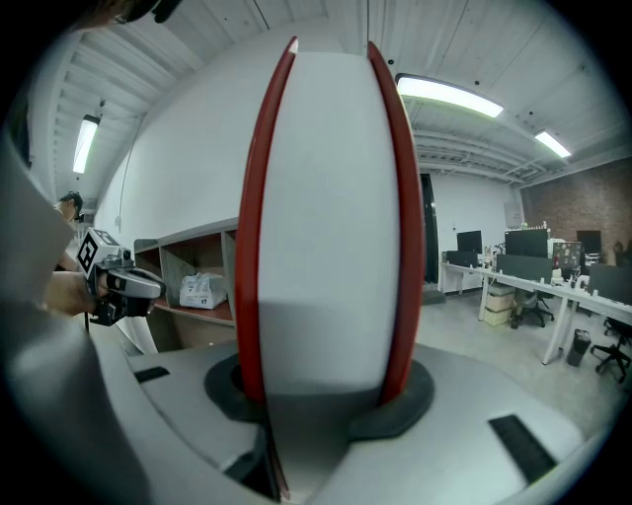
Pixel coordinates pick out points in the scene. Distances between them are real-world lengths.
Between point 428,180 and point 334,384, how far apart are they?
12.301ft

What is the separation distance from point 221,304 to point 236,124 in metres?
0.635

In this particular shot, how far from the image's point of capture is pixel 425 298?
7.732 feet

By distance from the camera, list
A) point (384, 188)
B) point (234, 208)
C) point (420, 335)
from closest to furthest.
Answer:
point (384, 188)
point (234, 208)
point (420, 335)

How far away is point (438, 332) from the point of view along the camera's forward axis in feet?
5.009

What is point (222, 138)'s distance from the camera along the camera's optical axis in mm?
423

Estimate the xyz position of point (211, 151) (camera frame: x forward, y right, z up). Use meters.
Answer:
(0.433, -0.402, 0.386)

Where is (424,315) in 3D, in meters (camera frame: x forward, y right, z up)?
(2.036, 1.746, -1.027)

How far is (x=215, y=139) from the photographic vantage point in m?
0.429

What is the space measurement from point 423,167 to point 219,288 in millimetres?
3551

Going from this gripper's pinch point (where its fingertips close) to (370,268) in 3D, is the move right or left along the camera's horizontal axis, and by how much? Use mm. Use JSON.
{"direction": "right", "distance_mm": 25}

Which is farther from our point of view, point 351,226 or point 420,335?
point 420,335

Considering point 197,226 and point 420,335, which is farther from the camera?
point 420,335

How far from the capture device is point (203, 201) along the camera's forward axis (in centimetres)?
44.5

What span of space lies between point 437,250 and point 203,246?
3532 millimetres

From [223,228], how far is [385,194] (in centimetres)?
33.8

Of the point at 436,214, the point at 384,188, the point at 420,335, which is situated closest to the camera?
the point at 384,188

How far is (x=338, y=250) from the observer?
0.051 metres

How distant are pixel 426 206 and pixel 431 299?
1.864 metres

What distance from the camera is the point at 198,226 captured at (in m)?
0.446

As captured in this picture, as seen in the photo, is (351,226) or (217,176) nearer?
(351,226)

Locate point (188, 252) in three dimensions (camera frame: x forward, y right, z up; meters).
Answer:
(0.459, -0.487, 0.002)

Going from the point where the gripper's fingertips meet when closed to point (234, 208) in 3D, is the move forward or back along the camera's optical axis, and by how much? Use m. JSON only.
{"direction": "forward", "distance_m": 0.317}

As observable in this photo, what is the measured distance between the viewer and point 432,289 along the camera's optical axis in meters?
2.574

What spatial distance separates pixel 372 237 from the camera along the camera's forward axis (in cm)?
4.9

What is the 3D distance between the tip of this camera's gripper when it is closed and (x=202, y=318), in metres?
0.395

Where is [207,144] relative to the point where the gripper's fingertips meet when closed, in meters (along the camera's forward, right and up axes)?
(0.329, -0.429, 0.484)
